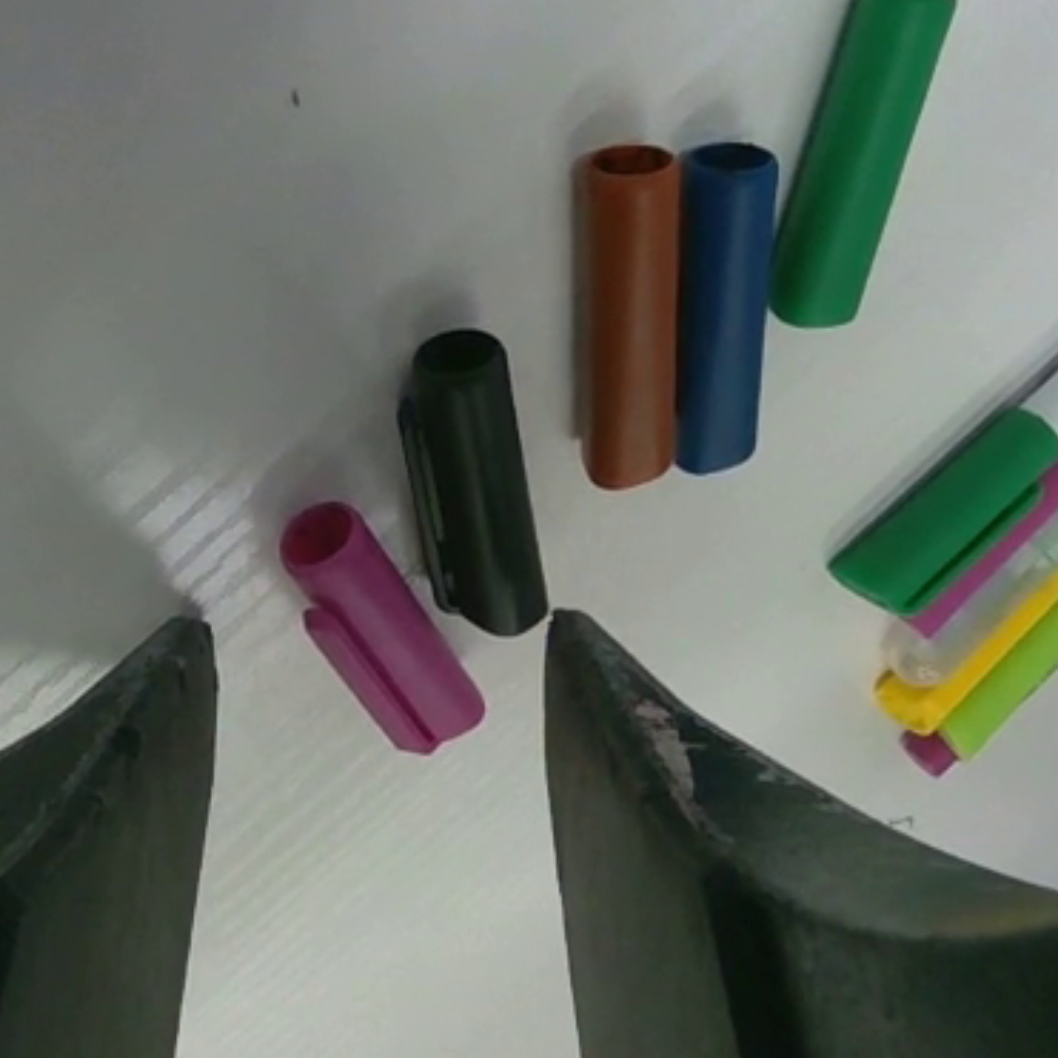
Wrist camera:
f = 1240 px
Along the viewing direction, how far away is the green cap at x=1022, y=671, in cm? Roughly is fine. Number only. 23
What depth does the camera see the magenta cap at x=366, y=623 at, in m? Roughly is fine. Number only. 0.15
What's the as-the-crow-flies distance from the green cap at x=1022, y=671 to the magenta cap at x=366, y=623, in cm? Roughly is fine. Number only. 15
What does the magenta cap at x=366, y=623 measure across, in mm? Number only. 13
